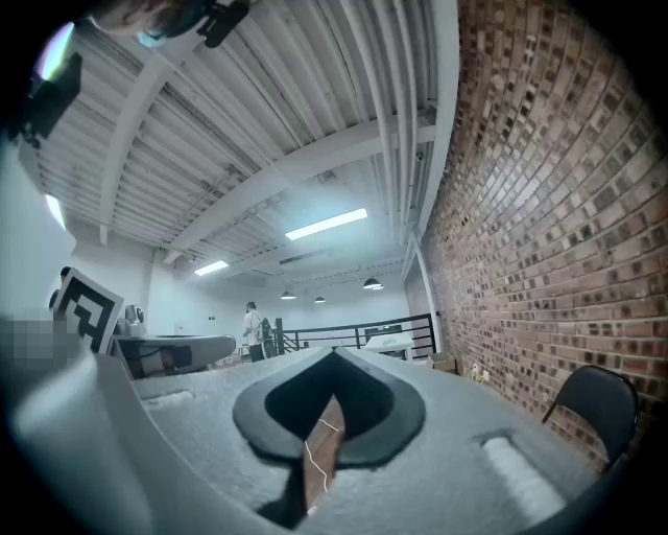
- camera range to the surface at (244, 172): 168.7 cm
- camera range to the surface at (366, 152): 132.8 cm
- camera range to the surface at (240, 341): 451.2 cm
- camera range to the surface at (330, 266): 514.6 cm
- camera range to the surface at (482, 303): 110.8 cm
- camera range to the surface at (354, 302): 657.1 cm
